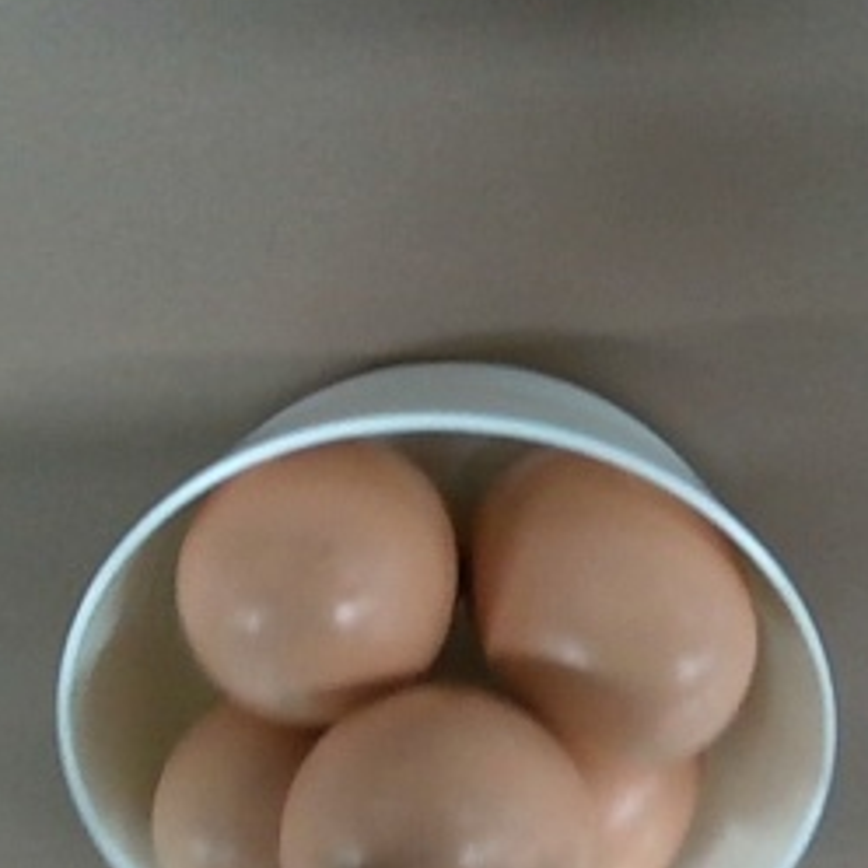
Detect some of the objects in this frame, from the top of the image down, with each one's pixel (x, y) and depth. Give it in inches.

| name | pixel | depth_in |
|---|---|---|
| brown egg | [309, 586] | 7.6 |
| brown egg | [607, 603] | 7.8 |

